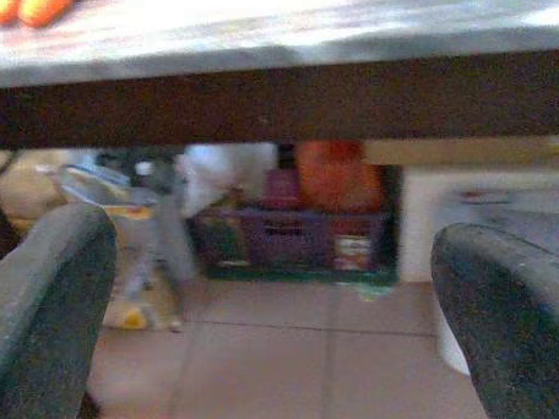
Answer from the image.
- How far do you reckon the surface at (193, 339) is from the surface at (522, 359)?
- Measured point to point, the surface at (193, 339) and the surface at (522, 359) are 1.011 m apart.
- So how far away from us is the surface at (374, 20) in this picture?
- From the lens, the surface at (374, 20) is about 0.324 m away.
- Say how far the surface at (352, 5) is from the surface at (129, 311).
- The direct distance between the surface at (352, 5) and the surface at (129, 311) works out to 0.836 m.
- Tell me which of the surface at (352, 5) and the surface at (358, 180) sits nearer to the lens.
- Depth-wise, of the surface at (352, 5) and the surface at (358, 180), the nearer is the surface at (352, 5).
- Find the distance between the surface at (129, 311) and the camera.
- The distance from the camera to the surface at (129, 311) is 1.015 m.
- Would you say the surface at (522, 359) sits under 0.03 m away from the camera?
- no
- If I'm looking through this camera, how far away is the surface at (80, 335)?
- The surface at (80, 335) appears at a camera distance of 0.079 m.
